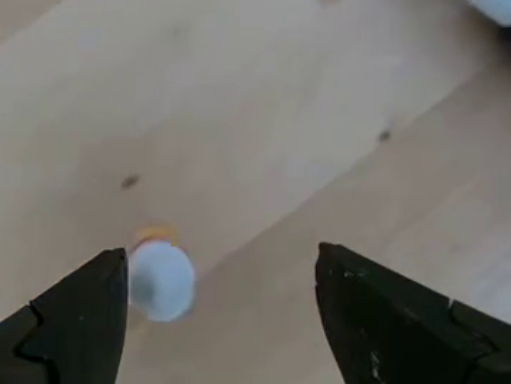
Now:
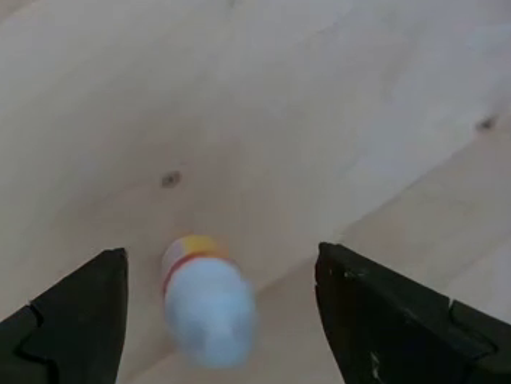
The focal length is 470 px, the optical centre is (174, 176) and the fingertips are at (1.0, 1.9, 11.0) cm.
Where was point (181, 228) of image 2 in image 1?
[140, 220]
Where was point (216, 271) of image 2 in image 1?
[166, 251]
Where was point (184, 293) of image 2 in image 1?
[140, 268]
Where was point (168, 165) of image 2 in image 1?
[129, 170]
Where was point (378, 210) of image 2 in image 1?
[303, 206]
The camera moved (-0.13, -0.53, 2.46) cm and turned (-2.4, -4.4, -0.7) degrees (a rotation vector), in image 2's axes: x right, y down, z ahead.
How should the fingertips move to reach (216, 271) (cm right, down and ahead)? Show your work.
Same point in image 1: (166, 251)
Lens distortion: small
Without the rotation = (166, 251) rotated by (2.4, 4.4, 0.7) degrees = (201, 231)
Parallax in y = 231 - 271 = -40 px
Pixels from centre = 231 - 176 = 55 px
Depth = (focal length * move down - pixels from centre * move ahead) / parallax = (470 * (-0.53) - 55 * 2.46) / (-40) = (-249.1 - 135.3) / (-40) = -384.4 / (-40) = 9.6 cm
Right of the camera = (x - centre x) * depth / focal length = (216 - 174) * 9.6 / 470 = 0.9 cm
Down from the camera = (y - centre y) * depth / focal length = (271 - 176) * 9.6 / 470 = 1.9 cm
From the fingertips = (right, down, depth) - fingertips = (0.9, 1.9, 9.6) - (1.0, 1.9, 11.0) = (-0.1, 0.0, -1.4) cm
Would the fingertips close on that exact spot? yes
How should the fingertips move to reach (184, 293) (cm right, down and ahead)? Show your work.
Same point in image 1: (140, 268)
Lens distortion: small
Without the rotation = (140, 268) rotated by (2.4, 4.4, 0.7) degrees = (175, 247)
Parallax in y = 247 - 293 = -46 px
Pixels from centre = 247 - 176 = 71 px
Depth = (focal length * move down - pixels from centre * move ahead) / parallax = (470 * (-0.53) - 71 * 2.46) / (-46) = (-249.1 - 174.66) / (-46) = -423.76 / (-46) = 9.2 cm
Right of the camera = (x - centre x) * depth / focal length = (184 - 174) * 9.2 / 470 = 0.2 cm
Down from the camera = (y - centre y) * depth / focal length = (293 - 176) * 9.2 / 470 = 2.3 cm
From the fingertips = (right, down, depth) - fingertips = (0.2, 2.3, 9.2) - (1.0, 1.9, 11.0) = (-0.8, 0.4, -1.8) cm
Would the fingertips close on that exact spot? yes
